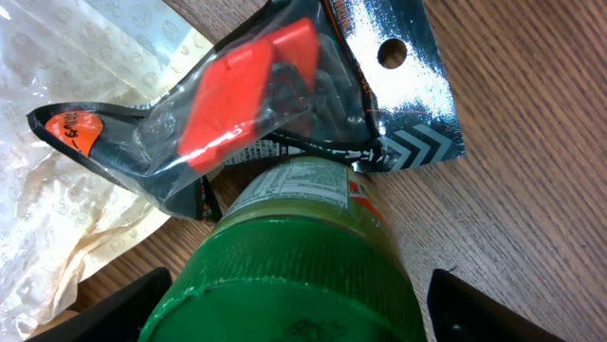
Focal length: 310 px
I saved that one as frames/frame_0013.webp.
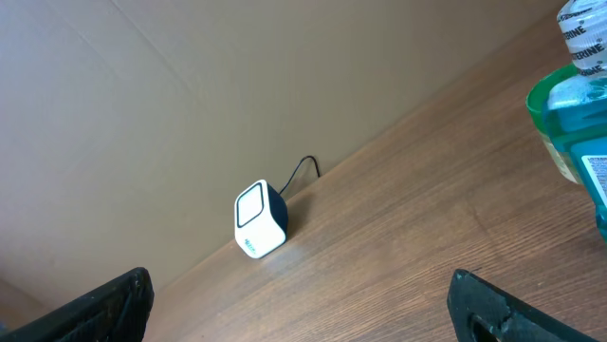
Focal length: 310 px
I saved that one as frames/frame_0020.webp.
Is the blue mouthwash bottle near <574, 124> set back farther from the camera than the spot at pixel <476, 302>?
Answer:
Yep.
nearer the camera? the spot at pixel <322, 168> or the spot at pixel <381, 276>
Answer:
The spot at pixel <381, 276> sits closer.
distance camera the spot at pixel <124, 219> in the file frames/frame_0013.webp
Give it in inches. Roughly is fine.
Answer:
I'd estimate 5 in.
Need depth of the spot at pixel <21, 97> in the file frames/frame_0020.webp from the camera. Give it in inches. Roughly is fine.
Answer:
24 in, roughly.
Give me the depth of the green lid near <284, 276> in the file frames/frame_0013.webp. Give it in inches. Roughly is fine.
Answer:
Roughly 2 in.
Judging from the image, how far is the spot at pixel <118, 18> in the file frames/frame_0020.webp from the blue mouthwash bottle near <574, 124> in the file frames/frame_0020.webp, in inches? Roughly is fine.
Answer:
It's about 26 in.
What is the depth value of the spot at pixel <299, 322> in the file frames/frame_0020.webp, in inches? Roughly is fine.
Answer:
The spot at pixel <299, 322> in the file frames/frame_0020.webp sits about 15 in away.
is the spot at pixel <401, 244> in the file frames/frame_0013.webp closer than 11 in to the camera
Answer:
Yep.
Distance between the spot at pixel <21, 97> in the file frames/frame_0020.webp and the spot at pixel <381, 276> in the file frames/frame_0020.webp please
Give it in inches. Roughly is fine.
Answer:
Somewhere around 30 in.
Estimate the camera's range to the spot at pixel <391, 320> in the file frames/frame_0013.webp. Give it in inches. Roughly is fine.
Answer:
Depth: 2 in.
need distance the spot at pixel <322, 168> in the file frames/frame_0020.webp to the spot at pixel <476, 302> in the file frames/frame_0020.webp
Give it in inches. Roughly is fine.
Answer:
That's roughly 23 in.
